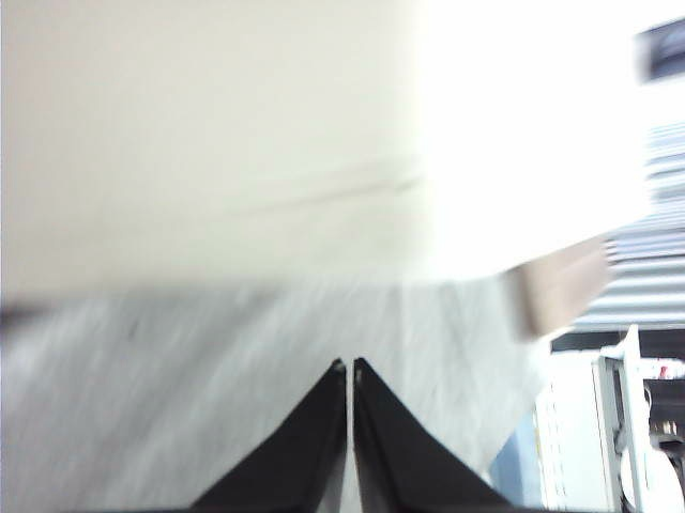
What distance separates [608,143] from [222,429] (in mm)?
240

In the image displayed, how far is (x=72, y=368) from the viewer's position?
213mm

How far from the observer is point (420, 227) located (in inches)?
4.19

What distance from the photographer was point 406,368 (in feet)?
1.515

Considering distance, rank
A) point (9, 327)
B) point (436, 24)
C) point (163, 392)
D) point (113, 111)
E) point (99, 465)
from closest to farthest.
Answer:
point (436, 24) → point (113, 111) → point (9, 327) → point (99, 465) → point (163, 392)

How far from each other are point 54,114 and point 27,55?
0.024m

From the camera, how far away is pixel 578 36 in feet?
0.435

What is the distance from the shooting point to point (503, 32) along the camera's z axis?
10.8 cm

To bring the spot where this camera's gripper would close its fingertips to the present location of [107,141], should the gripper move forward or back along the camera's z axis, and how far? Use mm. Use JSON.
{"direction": "forward", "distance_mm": 22}

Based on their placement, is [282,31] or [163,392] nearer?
[282,31]

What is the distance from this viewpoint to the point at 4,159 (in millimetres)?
168

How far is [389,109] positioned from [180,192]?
6.6 cm

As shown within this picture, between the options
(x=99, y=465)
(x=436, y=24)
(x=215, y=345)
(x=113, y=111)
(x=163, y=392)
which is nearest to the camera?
(x=436, y=24)

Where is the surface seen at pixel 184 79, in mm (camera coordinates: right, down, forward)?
(-42, -45, 124)

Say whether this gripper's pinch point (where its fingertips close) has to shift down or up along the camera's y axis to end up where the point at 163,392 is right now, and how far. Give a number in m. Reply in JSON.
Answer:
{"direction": "down", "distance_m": 0.040}

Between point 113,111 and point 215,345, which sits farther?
point 215,345

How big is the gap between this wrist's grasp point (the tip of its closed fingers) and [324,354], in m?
0.243

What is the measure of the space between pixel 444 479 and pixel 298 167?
75mm

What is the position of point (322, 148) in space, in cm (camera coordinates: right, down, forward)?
(-0.6, -2.5, 11.2)

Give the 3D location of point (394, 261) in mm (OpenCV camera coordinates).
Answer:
(10, 1, 110)

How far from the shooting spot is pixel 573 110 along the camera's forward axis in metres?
0.128

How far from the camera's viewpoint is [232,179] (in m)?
0.126

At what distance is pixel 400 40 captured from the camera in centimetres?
9.9

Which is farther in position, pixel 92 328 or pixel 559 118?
pixel 92 328

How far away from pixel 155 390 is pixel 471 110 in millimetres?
213

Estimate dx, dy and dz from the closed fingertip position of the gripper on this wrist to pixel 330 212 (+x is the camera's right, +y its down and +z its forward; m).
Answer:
(-0.006, -0.040, -0.009)
